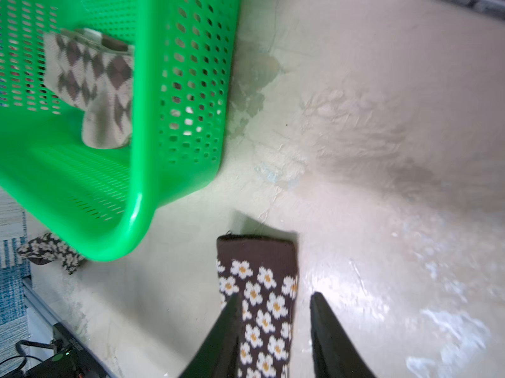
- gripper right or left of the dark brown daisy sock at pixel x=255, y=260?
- Right.
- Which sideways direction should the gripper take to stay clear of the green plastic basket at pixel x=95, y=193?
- Right.
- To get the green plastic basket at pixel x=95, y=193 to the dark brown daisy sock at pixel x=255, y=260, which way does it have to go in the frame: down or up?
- Down.
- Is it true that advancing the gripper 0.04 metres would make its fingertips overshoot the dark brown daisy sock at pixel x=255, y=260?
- No.
